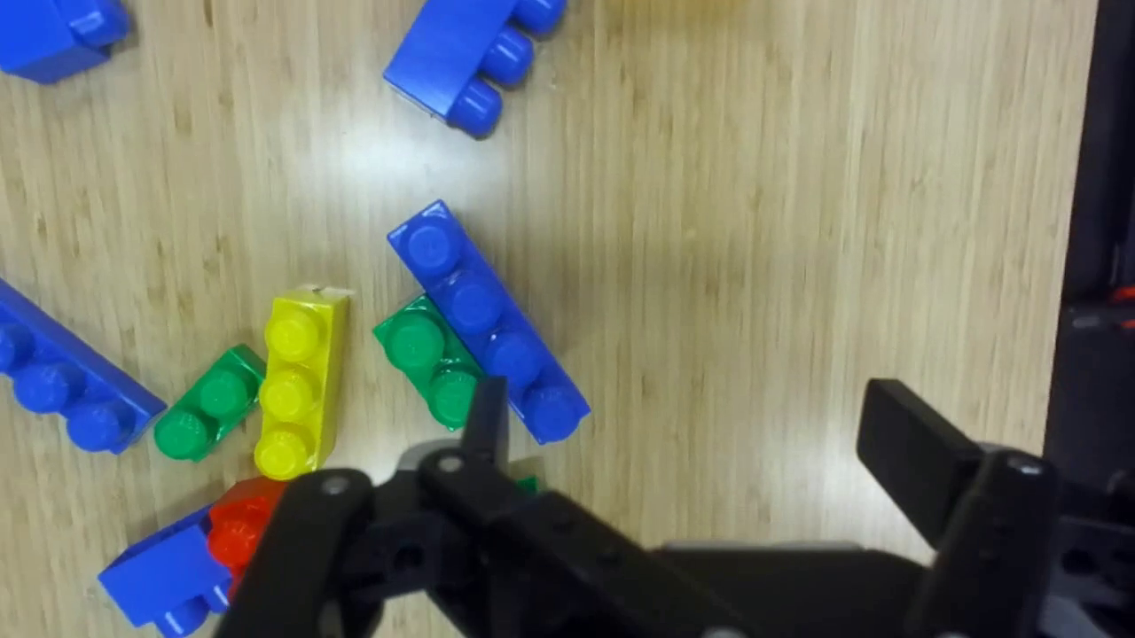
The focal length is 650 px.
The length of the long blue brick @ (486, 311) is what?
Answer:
Roughly 12.0 cm
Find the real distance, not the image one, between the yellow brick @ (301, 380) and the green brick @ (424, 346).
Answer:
Roughly 8.1 cm
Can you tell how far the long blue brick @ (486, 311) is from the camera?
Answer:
Roughly 28.6 cm
